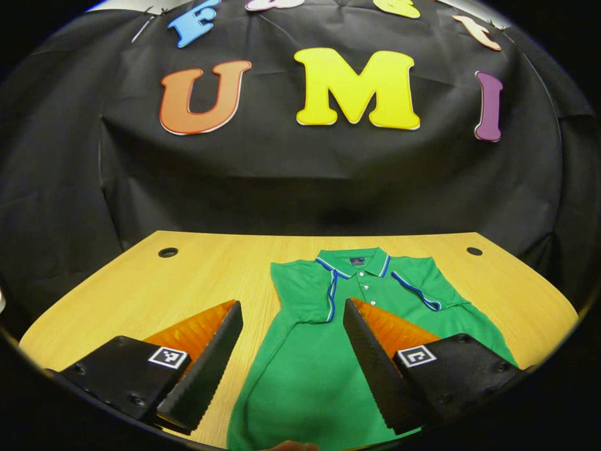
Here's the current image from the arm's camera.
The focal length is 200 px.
Which one is more distant from the lens: the point at (343, 277) or the point at (434, 237)?
The point at (434, 237), it's more distant.
How distant is the point at (262, 145) from the point at (286, 102)? (Unit: inches)
Estimated: 5.7 in.
Any idea how far the point at (343, 277) is from the point at (181, 193)? (Unit: inches)
Around 20.1 in.
